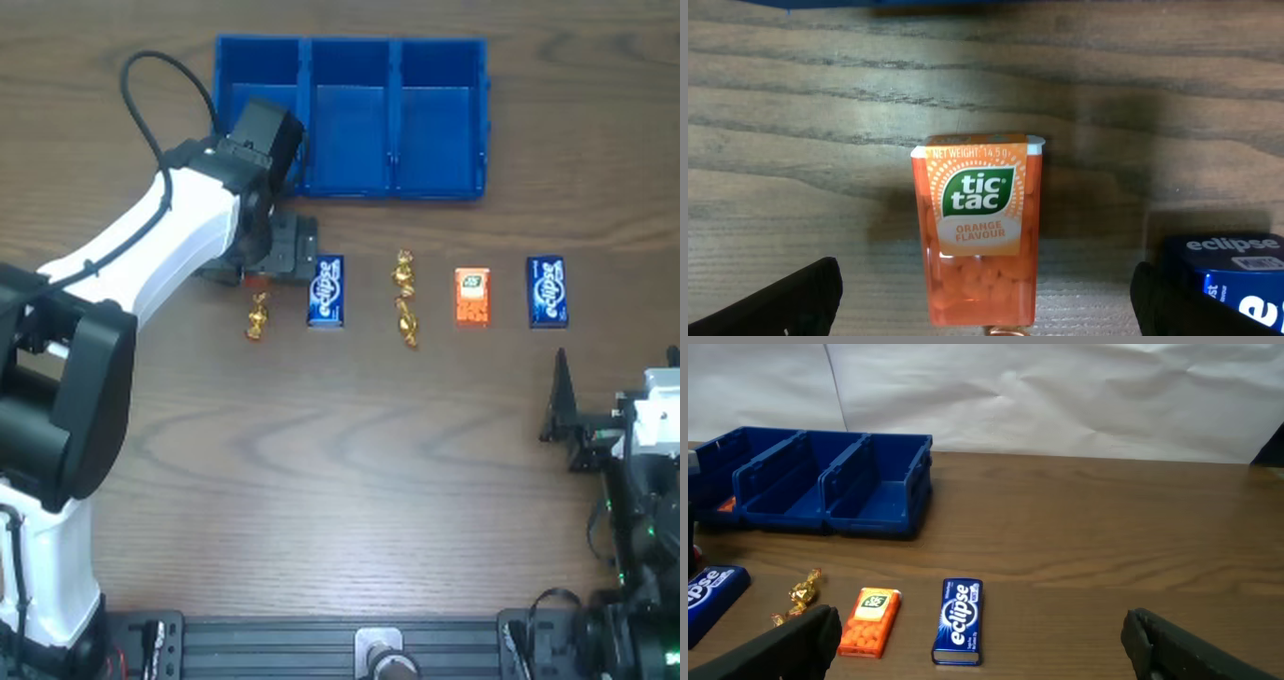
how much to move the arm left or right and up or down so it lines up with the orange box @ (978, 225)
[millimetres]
left by 1; up by 20

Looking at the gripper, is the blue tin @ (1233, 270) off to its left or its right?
right

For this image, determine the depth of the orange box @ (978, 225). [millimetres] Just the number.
90

